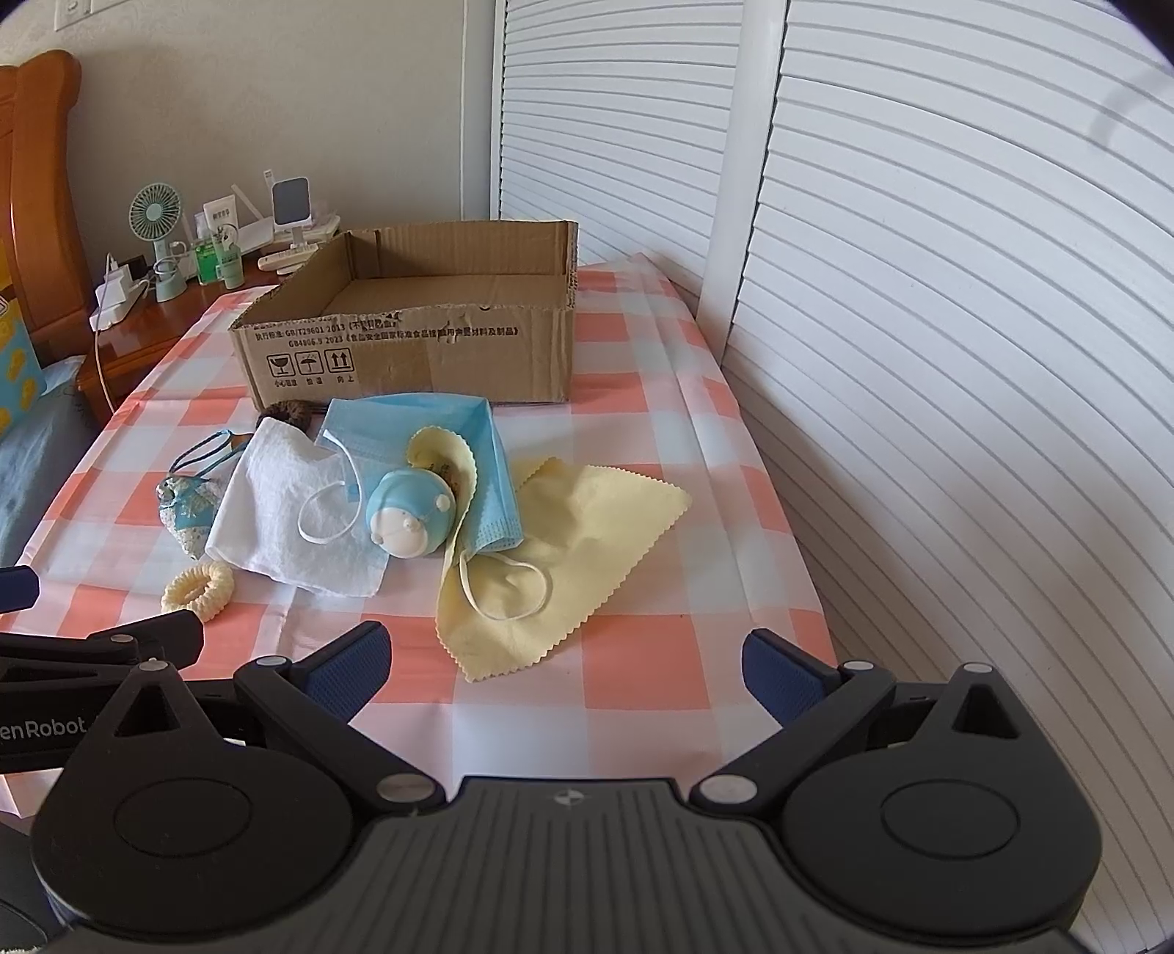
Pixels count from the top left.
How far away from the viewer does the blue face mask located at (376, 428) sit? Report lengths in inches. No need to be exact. 11 in
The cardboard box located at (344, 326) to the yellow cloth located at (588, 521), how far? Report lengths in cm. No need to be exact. 21 cm
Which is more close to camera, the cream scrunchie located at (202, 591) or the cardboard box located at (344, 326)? The cream scrunchie
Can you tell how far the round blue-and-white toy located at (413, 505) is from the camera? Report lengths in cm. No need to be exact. 26 cm
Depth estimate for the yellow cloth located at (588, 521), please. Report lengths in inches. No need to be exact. 12 in
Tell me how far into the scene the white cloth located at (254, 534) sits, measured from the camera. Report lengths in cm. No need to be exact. 27 cm
